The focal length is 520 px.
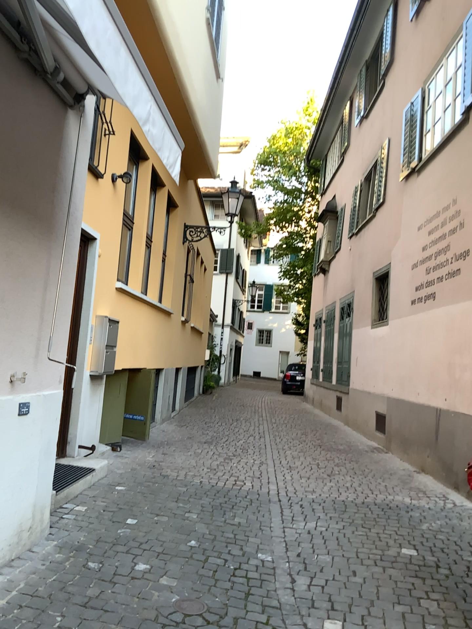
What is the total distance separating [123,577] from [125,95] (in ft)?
8.66

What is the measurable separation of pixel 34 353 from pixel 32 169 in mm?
1107

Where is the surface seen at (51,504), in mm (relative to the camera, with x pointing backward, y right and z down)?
(-3963, -1391, 1487)

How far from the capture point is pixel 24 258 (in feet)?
10.0

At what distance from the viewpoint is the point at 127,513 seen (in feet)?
13.5

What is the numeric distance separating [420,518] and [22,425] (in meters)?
3.50

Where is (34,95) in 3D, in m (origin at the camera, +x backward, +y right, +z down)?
(-2.99, -1.15, -1.21)

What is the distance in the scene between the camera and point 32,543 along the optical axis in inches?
129

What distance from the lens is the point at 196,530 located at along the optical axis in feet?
13.1

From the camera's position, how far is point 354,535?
4.22 metres

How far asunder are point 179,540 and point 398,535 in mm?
1808

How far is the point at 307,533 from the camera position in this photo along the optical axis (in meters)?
4.20

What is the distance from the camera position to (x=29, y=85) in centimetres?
293

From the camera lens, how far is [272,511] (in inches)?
182

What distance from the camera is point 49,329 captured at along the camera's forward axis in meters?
3.38

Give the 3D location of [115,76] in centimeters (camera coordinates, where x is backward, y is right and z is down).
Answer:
(-214, -49, -95)
